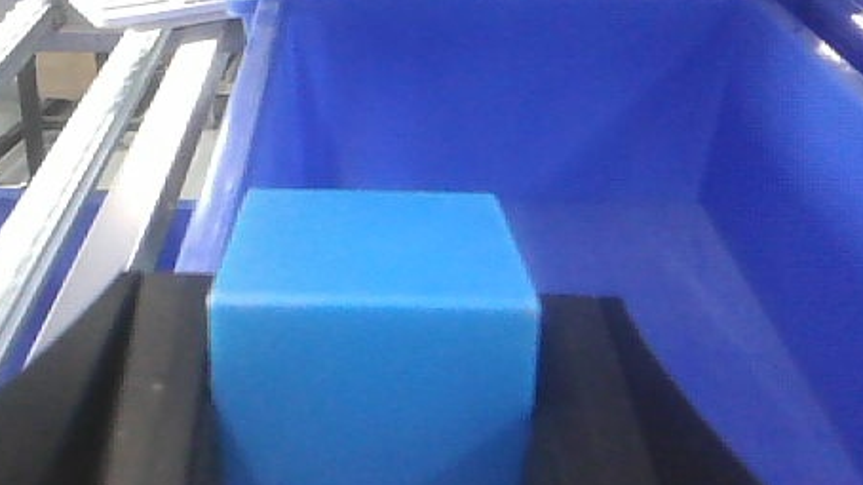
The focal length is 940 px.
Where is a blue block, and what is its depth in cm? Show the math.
Position in the image: (377, 314)
Edge pixels: (214, 381), (533, 386)
Span in pixels = √((533 − 214)² + (386 − 381)²) = 319 px
Real span ≈ 3.4 cm
Depth = focal length × real span / span in pixels = 940 × 3.4 / 319 = 10.0 cm
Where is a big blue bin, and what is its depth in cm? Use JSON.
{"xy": [690, 162], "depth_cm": 70.5}
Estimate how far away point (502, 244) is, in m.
0.11
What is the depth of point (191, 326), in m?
0.10
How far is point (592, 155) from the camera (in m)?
0.71
